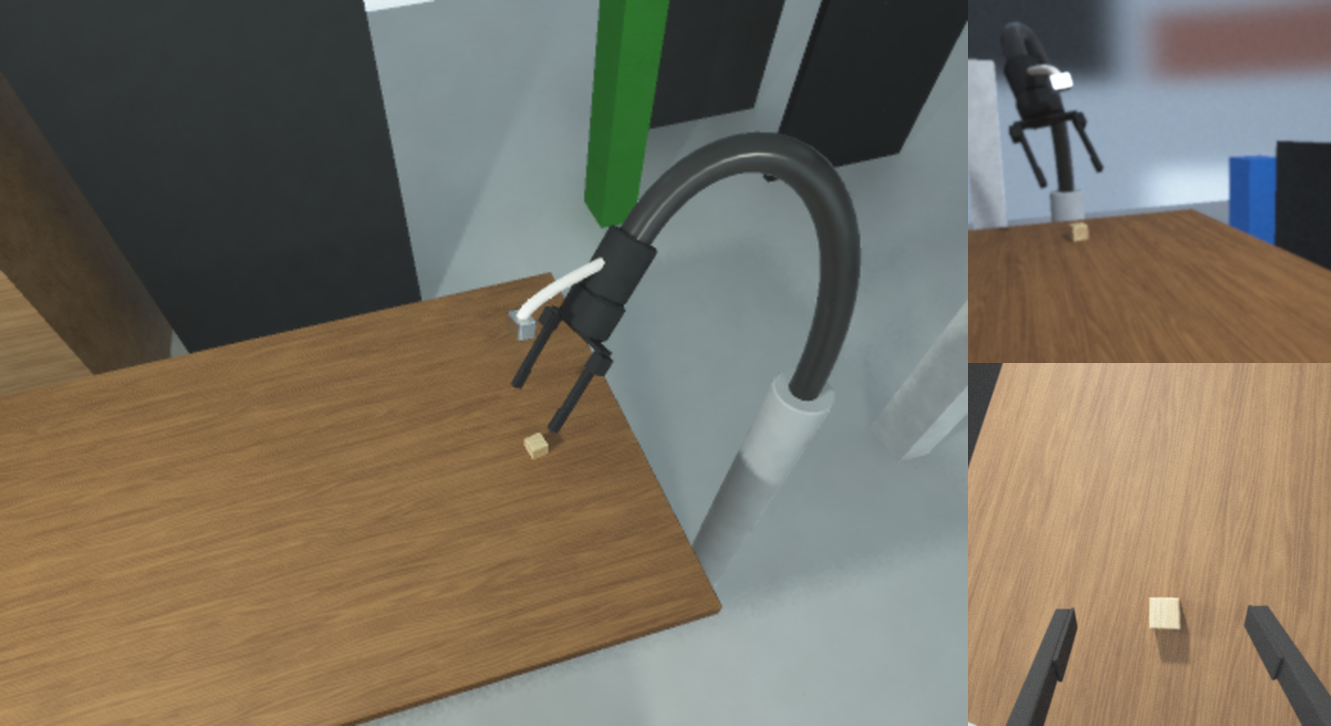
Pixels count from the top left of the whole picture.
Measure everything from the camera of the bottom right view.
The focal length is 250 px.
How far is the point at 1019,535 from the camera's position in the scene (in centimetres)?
27.6

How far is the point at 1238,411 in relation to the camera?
0.269 meters

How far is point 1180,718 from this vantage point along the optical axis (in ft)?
0.714

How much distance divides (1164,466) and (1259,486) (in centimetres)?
9.6

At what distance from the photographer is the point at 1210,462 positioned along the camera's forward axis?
26.2cm

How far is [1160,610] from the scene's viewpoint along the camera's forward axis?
21.3cm

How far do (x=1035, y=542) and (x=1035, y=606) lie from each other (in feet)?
0.228

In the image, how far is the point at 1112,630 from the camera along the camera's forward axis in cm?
24.1

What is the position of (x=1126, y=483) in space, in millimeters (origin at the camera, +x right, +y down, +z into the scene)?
(-25, -66, 270)

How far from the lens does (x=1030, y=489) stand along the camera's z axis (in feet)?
0.940

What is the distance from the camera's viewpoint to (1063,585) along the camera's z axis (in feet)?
0.843

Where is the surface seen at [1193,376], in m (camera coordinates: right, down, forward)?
(0.048, -0.190, 0.286)

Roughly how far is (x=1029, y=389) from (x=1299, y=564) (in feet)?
1.230

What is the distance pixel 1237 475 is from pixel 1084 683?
0.251 metres

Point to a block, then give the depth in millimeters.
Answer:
(1165, 613), 213 millimeters

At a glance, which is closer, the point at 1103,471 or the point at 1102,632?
the point at 1102,632
